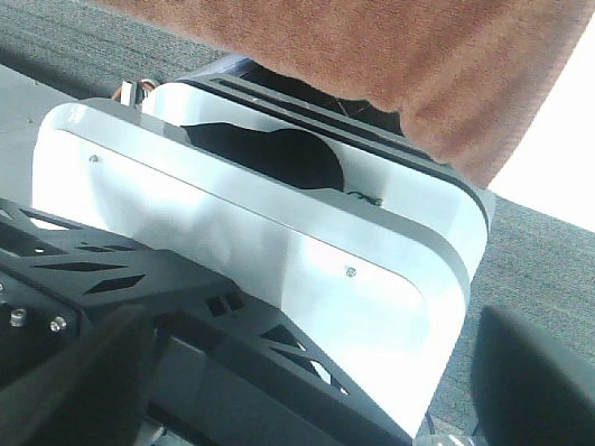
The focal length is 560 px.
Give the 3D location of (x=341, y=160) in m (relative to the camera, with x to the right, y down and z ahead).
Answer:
(0.054, -0.077, 0.690)

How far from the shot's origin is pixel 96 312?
0.347m

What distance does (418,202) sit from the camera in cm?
66.7

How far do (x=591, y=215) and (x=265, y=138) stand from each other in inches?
18.59

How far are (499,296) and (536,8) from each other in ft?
2.844

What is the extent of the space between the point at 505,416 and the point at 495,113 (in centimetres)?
16.5

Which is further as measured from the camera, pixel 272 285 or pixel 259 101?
pixel 259 101

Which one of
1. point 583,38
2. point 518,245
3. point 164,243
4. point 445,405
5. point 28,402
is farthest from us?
point 445,405

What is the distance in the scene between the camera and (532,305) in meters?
0.994

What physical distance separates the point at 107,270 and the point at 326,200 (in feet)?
0.672

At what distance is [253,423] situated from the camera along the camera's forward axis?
0.367 metres

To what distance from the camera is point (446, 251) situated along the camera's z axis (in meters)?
0.504

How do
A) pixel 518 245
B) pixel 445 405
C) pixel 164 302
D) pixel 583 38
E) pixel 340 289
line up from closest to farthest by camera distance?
pixel 583 38
pixel 164 302
pixel 340 289
pixel 518 245
pixel 445 405

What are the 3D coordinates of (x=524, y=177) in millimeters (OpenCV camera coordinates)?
(100, -20, 244)

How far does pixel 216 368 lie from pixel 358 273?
0.535 ft

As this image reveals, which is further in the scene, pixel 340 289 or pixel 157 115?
pixel 157 115

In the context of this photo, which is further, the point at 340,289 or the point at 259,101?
the point at 259,101

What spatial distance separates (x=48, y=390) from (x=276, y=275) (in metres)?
0.447

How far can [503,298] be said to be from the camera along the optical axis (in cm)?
101.3

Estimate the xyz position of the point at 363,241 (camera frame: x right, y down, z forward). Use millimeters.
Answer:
(59, 16, 496)

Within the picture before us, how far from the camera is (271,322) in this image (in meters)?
0.481

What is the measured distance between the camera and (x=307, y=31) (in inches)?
10.35

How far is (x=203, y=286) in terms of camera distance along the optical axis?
469mm
